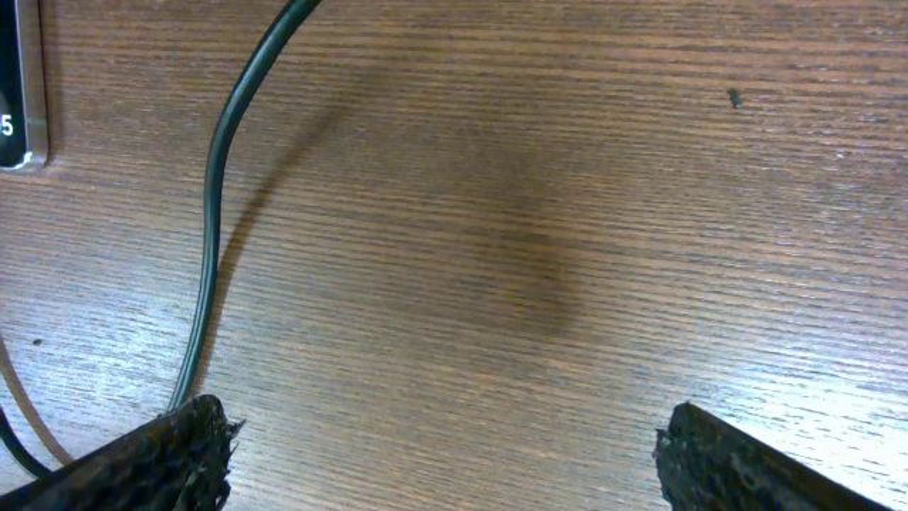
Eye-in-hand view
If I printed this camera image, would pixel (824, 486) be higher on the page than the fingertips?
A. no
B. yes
A. no
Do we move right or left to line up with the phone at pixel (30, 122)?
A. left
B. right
A. left
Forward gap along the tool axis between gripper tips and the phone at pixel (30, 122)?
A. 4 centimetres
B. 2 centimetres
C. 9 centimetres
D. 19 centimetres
C. 9 centimetres
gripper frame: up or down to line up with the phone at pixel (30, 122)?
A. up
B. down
A. up
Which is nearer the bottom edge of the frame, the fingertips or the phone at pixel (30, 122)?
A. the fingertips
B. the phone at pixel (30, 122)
A. the fingertips
